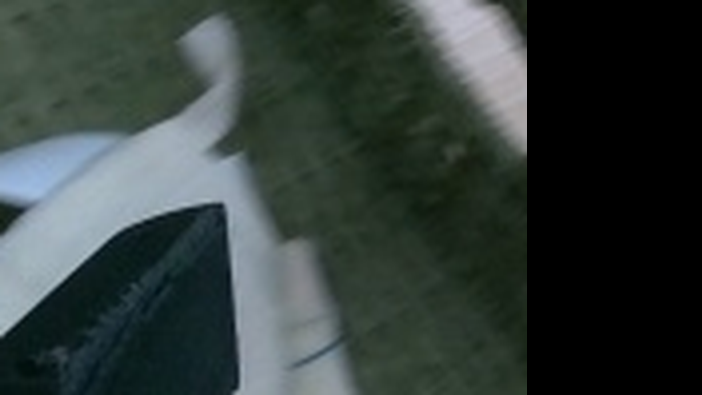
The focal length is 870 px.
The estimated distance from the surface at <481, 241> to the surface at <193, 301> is 144 millimeters.
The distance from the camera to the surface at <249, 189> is 241 millimeters.
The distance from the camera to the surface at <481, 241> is 221 millimeters.
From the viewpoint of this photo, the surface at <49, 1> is 262 millimeters away.
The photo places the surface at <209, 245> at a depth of 95 millimeters.
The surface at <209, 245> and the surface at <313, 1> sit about 163 millimeters from each other.
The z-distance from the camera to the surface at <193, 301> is 91 millimeters.
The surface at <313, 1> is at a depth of 245 millimeters.
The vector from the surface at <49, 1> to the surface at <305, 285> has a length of 107 millimeters.
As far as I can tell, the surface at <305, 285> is 237 millimeters from the camera.
